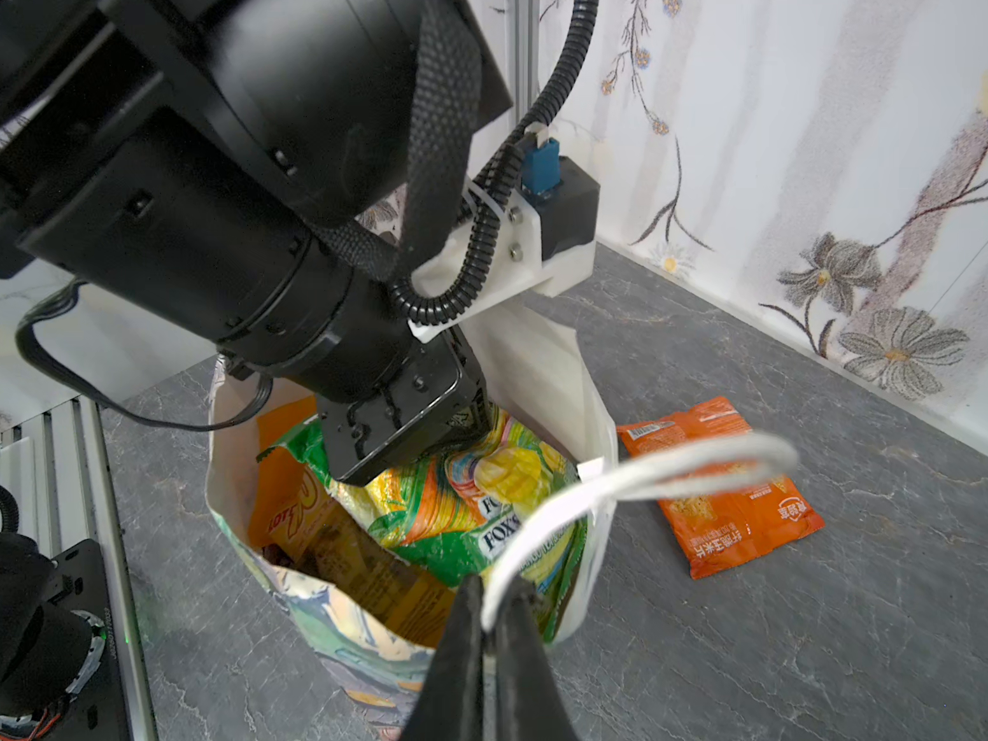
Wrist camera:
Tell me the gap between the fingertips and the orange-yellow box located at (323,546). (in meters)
approximately 0.13 m
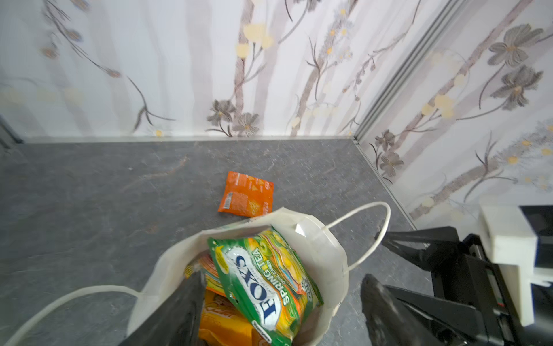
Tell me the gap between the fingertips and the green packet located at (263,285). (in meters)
approximately 0.14 m
